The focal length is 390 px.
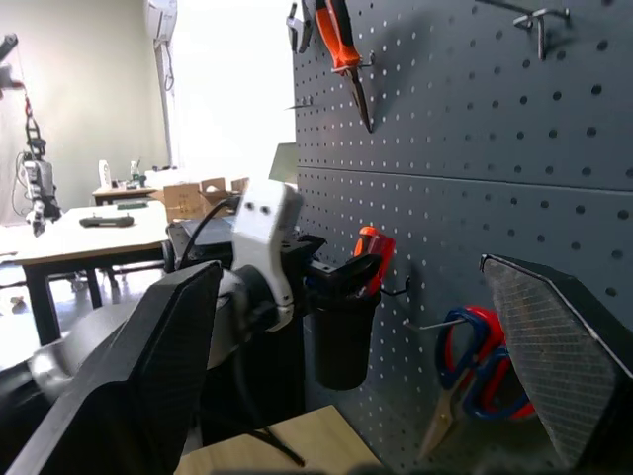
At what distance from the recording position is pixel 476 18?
285 mm

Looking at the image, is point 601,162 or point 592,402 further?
point 601,162

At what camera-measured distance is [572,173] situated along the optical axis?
0.777 ft

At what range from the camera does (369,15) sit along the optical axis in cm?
40.5

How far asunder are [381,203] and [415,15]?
18.5 cm

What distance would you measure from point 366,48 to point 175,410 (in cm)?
43.0

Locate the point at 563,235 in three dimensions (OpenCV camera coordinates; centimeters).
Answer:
(16.0, -0.2, 24.5)

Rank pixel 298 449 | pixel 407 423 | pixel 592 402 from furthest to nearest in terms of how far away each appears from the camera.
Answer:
pixel 298 449, pixel 407 423, pixel 592 402

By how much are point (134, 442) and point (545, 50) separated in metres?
0.29

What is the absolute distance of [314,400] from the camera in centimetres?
70.5

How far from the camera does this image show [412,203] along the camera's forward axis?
0.38m

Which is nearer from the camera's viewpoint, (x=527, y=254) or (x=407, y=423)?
(x=527, y=254)

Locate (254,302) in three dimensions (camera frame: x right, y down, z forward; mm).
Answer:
(-41, 46, 282)

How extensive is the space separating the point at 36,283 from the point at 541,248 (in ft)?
4.41

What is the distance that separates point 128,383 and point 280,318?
23.3 cm

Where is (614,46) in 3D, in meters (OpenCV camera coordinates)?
(0.163, -0.103, 0.207)

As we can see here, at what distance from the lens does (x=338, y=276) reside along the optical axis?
343 millimetres

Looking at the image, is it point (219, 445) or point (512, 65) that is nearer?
point (512, 65)

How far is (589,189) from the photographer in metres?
0.23

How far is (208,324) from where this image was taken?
9.3 cm

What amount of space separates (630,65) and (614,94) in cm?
1.5

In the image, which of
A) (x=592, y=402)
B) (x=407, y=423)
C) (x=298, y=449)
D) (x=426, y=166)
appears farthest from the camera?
(x=298, y=449)

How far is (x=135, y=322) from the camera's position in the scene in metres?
0.07
